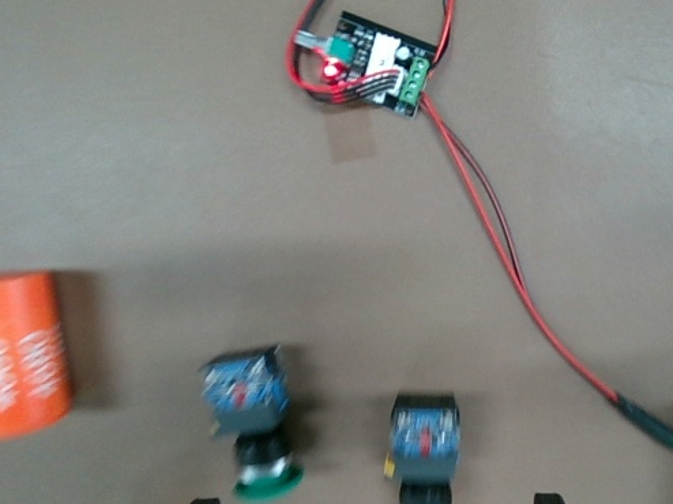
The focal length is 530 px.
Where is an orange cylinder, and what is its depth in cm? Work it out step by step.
Position in the image: (21, 369)
Edge pixels: (23, 274), (23, 433)
Span in the image = 433 - 274 = 159 px
Physical span ≈ 8.2 cm
Distance = focal length · physical span / span in the image = 530 · 8.2 / 159 = 27.3 cm
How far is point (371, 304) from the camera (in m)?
0.29
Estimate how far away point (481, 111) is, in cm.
26.5
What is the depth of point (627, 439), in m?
0.30
